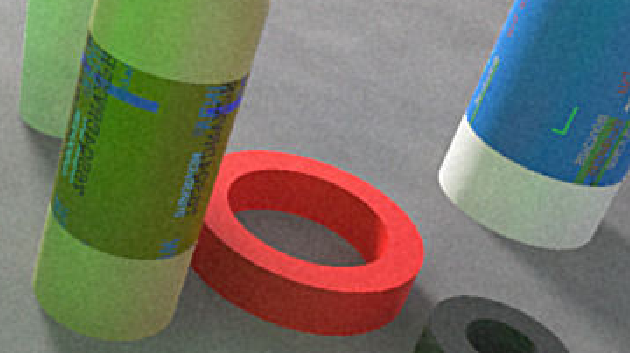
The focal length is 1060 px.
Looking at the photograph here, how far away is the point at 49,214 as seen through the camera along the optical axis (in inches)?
15.70

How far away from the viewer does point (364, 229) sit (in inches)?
20.25

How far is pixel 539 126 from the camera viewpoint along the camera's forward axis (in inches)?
21.67

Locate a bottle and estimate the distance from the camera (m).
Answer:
(168, 56), 0.346 m

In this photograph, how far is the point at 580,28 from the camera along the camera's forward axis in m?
0.527

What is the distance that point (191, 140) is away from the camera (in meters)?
0.367

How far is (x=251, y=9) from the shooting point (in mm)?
352

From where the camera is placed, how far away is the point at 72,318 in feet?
1.317
